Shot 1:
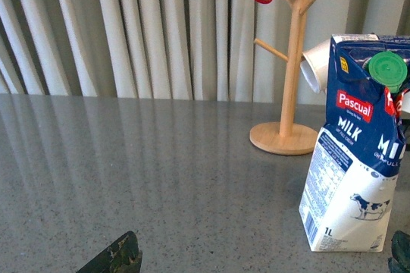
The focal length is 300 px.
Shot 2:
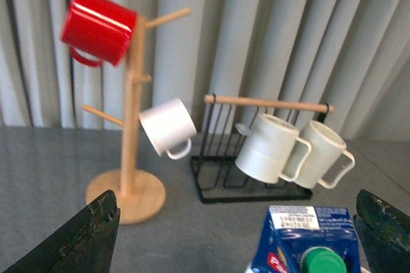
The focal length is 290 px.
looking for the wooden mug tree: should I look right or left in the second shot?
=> Left.
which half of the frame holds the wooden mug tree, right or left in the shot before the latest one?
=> Right.
